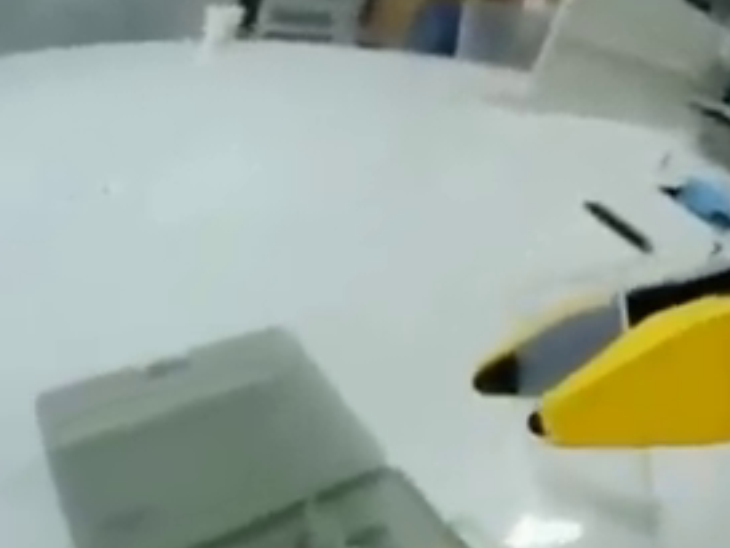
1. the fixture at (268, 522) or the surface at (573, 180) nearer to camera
the fixture at (268, 522)
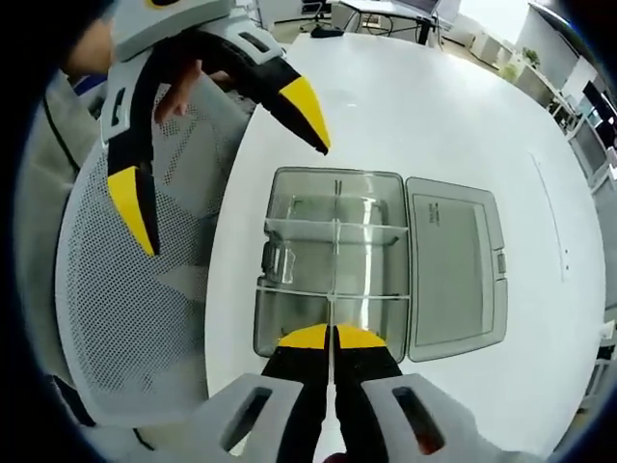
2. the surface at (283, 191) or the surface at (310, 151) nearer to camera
the surface at (283, 191)
